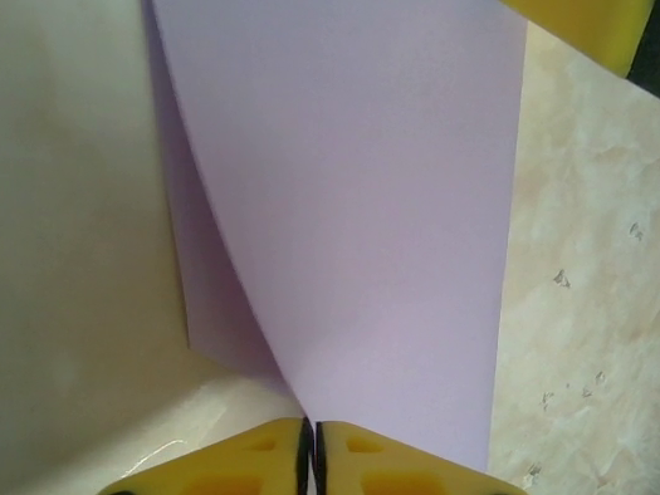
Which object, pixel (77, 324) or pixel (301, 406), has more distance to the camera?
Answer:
pixel (301, 406)
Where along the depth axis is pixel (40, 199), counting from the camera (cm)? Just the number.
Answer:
7.4
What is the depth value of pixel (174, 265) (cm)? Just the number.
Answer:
9.0
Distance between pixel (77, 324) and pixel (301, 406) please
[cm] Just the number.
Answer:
5.8
